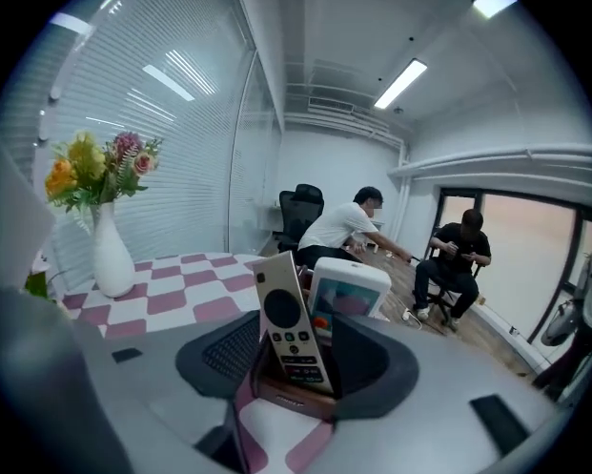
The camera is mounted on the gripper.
Query: how far away is the spot at [407, 171] from the camera in this shot
[A] 5.11 m
[B] 2.58 m
Result: [B] 2.58 m
Query: How much distance separates the camera from the spot at [266, 239]?
[A] 1.77 m
[B] 9.13 m
[C] 3.06 m
[D] 5.28 m
Result: [C] 3.06 m
Query: Compute the depth of the spot at [294, 176] in camera coordinates.
[A] 10.80 m
[B] 5.88 m
[C] 1.74 m
[D] 3.20 m
Result: [D] 3.20 m
Query: What is the depth value of the spot at [374, 151]?
[A] 5.42 m
[B] 2.98 m
[C] 9.86 m
Result: [B] 2.98 m
Query: Work out how far the spot at [398, 209] is from the camera's viewpoint.
[A] 3.15 m
[B] 1.90 m
Result: [A] 3.15 m
Query: Find the distance between the spot at [294, 176] and the spot at [294, 126].
[A] 2.49 m
[B] 1.23 m
Result: [B] 1.23 m
Query: What depth does the camera see the spot at [294, 126] at?
[A] 13.23 m
[B] 6.20 m
[C] 2.90 m
[D] 28.24 m
Result: [C] 2.90 m
Query: Is the separation between the spot at [298, 154] and the camera under 6 m?
[A] Yes
[B] No
Result: [A] Yes
